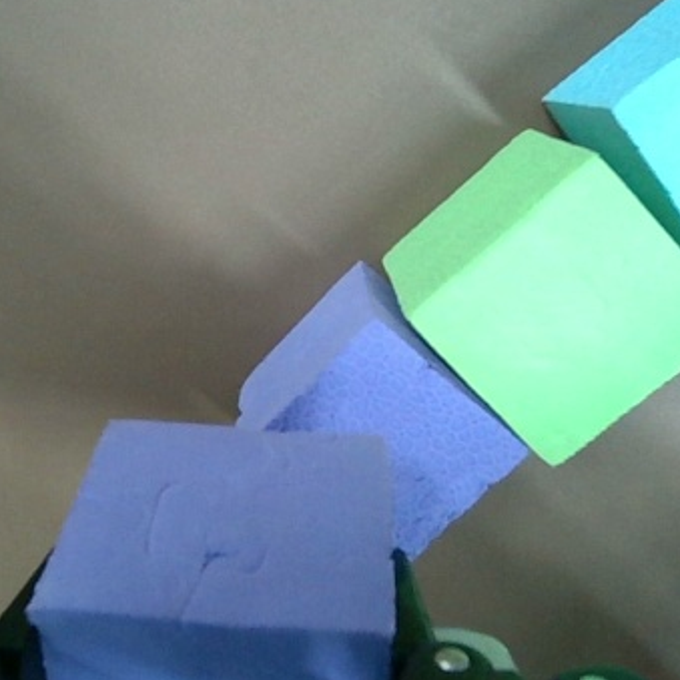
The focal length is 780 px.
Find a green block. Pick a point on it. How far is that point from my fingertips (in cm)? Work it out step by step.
Where the fingertips would meet: at (228, 609), depth ≈ 16.4 cm
Green block: at (540, 277), depth ≈ 19.1 cm
Forward = object depth − fingertip depth = 19.1 − 16.4 = 2.7 cm
Right of the fingertips ≈ 7.5 cm
Down from the fingertips ≈ -7.2 cm
Straight-line distance = √(forward² + right² + down²) = √(2.7² + 7.5² + (-7.2)²) = 10.7 cm
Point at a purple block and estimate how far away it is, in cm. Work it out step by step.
Location: (215, 602)
Opposite edges: (31, 604), (394, 604)
Apparent size = 394 − 31 = 363 px
Real size ≈ 5.6 cm
Depth = focal length × real size ÷ apparent size = 780 × 5.6 ÷ 363 = 12.0 cm
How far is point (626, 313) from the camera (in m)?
0.194
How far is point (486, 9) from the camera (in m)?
0.228
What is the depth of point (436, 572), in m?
0.286
